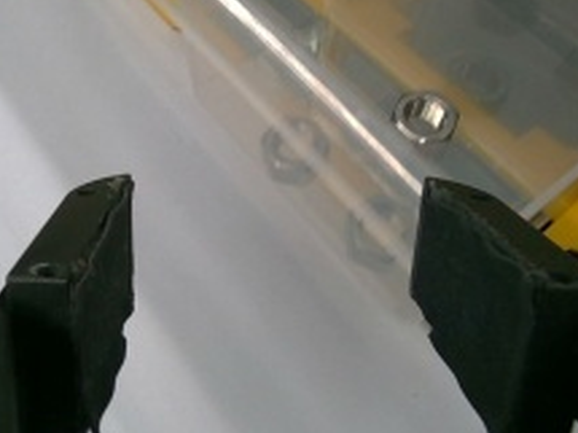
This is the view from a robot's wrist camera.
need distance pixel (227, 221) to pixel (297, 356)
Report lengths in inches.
It's about 3.2in.
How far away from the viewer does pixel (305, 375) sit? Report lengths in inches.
Somewhere near 11.4in.
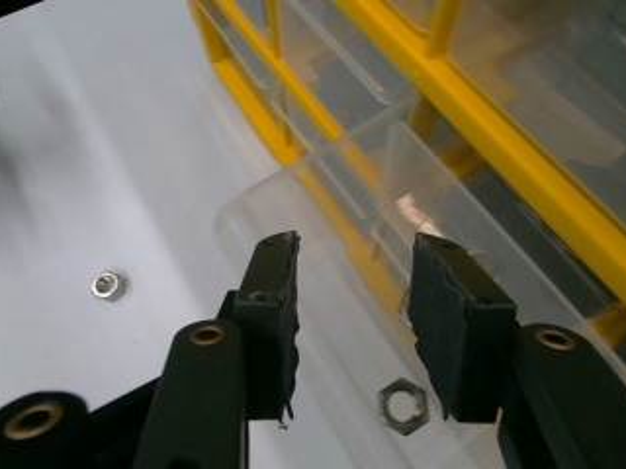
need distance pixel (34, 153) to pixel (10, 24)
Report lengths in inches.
It's about 7.4in.
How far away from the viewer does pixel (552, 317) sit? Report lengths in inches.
Somewhere near 5.2in.
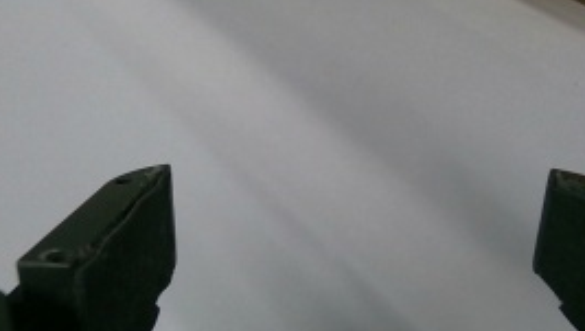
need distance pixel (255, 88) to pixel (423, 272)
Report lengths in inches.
It's about 3.9in.
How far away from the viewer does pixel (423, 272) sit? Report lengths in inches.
Somewhere near 5.9in.
